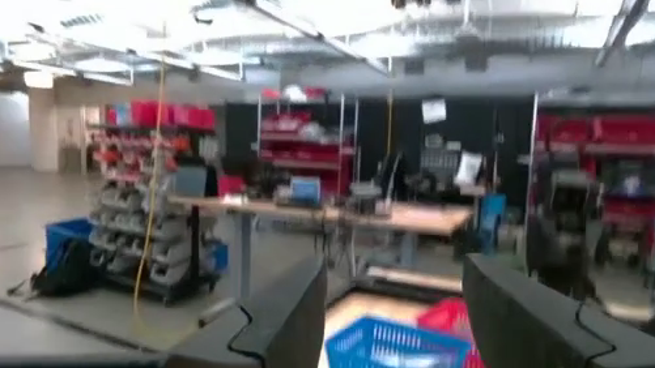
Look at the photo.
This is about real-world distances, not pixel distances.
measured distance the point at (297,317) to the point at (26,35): 6.776 metres
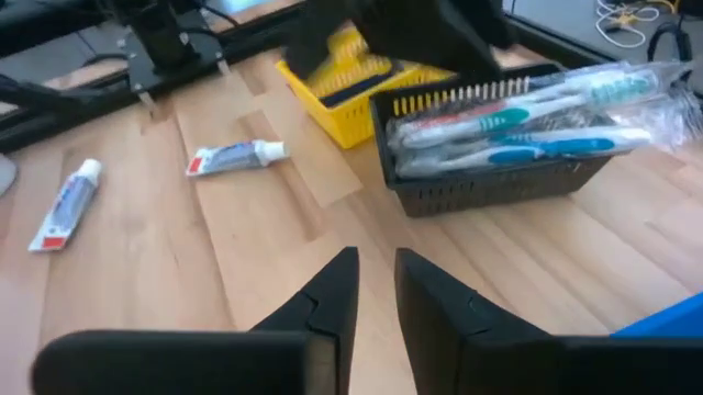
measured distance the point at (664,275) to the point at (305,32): 0.253 metres
